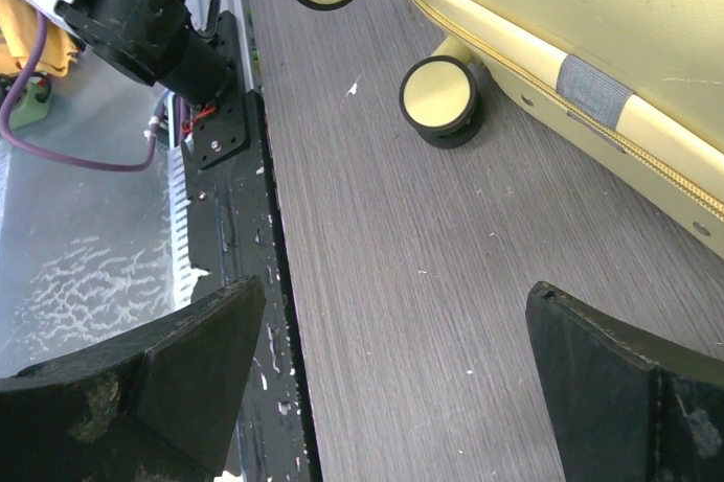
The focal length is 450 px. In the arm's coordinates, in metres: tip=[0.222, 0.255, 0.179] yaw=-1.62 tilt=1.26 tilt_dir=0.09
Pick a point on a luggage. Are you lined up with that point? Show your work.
Luggage: pixel (685, 74)
Where the gripper would land, going straight down: (499, 347)
Gap right in the image ≈ 0.098 m
Gap up in the image ≈ 0.062 m
Image right, in the arm's axes = (cos(yaw), sin(yaw)) = (cos(-1.62), sin(-1.62)) = (-0.049, -0.999)
Image up, in the arm's axes = (-sin(yaw), cos(yaw)) = (0.999, -0.049)
Move = gap right × image right + gap up × image up = 0.098 × (-0.049, -0.999) + 0.062 × (0.999, -0.049) = (0.057, -0.101) m
Goal = tip + move = (0.222, 0.255) + (0.057, -0.101) = (0.279, 0.154) m
Length of the move = √(0.057² + (-0.101)²) = 0.116 m
Lined up (within 0.02 m)? 0.116 ≥ 0.02, so no
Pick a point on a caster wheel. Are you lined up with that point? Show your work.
Caster wheel: pixel (438, 87)
Where the gripper would land, going straight down: (499, 347)
Gap right in the image ≈ -0.016 m
Gap up in the image ≈ 0.167 m
Image right, in the arm's axes = (cos(yaw), sin(yaw)) = (cos(-1.62), sin(-1.62)) = (-0.049, -0.999)
Image up, in the arm's axes = (-sin(yaw), cos(yaw)) = (0.999, -0.049)
Move = gap right × image right + gap up × image up = -0.016 × (-0.049, -0.999) + 0.167 × (0.999, -0.049) = (0.168, 0.008) m
Goal = tip + move = (0.222, 0.255) + (0.168, 0.008) = (0.390, 0.263) m
Length of the move = √(0.168² + 0.008²) = 0.168 m
Lined up (within 0.02 m)? 0.168 ≥ 0.02, so no
